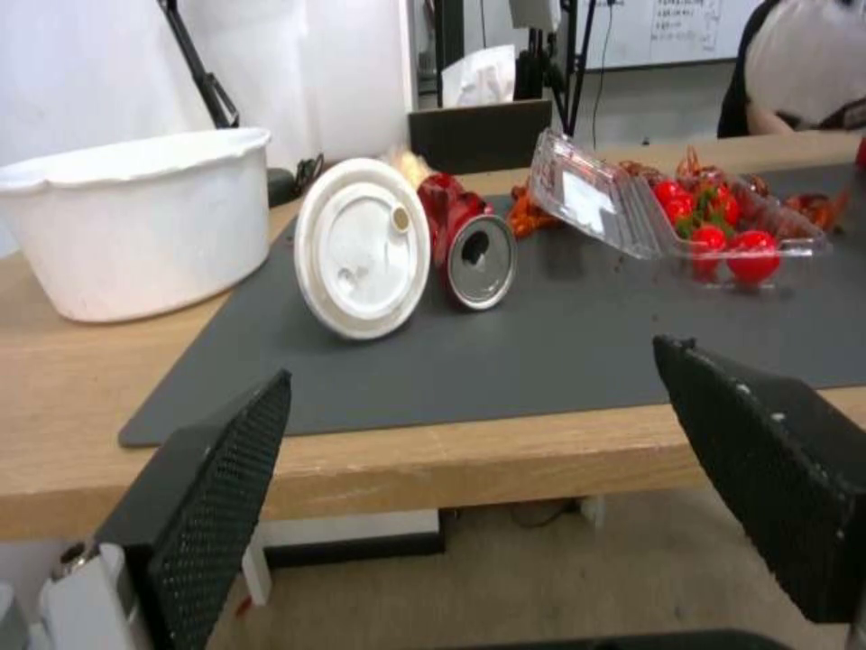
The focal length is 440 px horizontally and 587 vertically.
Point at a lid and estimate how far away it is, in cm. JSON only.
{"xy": [362, 236], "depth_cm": 27.8}
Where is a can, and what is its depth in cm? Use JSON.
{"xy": [474, 245], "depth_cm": 31.5}
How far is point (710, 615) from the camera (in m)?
0.98
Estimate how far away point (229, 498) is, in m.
0.09
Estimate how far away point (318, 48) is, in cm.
70.3
